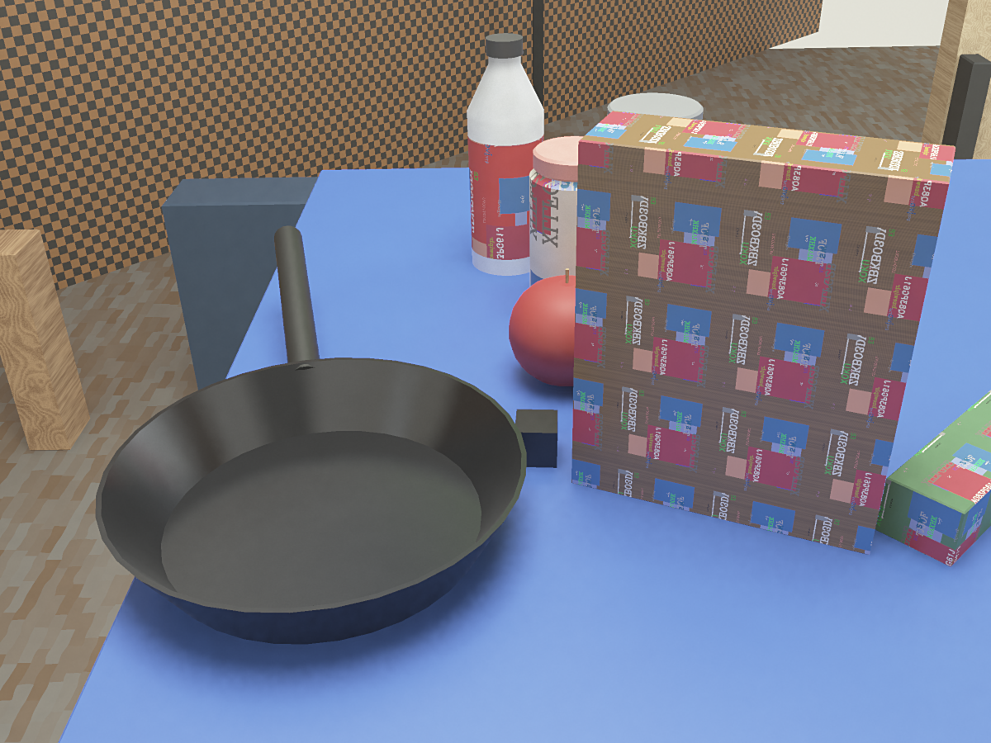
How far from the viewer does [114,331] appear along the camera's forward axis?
2626mm

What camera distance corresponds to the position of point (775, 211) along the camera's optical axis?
50.0cm

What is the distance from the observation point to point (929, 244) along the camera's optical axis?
0.48 metres

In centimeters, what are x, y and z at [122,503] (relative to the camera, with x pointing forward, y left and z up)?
(57.6, 20.9, -7.4)

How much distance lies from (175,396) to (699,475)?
194.9 cm

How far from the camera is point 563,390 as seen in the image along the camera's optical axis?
0.73 metres

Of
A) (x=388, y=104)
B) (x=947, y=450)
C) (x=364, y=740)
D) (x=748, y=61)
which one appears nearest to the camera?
(x=364, y=740)

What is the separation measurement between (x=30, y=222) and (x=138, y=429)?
238.0 cm

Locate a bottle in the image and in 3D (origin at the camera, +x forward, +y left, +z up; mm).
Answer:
(502, 158), at (841, -6, 174)

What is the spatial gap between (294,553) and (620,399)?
20.5 cm

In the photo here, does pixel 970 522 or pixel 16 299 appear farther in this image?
pixel 16 299

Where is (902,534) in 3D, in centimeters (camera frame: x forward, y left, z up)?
(57.8, -22.9, -9.2)

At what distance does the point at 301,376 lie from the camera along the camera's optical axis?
0.68 meters

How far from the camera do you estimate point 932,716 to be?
477 mm

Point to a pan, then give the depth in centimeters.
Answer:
(312, 488), 63.1 centimeters

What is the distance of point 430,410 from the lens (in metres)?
0.67

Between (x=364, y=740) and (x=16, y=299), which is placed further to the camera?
(x=16, y=299)

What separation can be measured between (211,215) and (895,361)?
66.50 inches

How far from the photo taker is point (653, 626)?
1.740ft
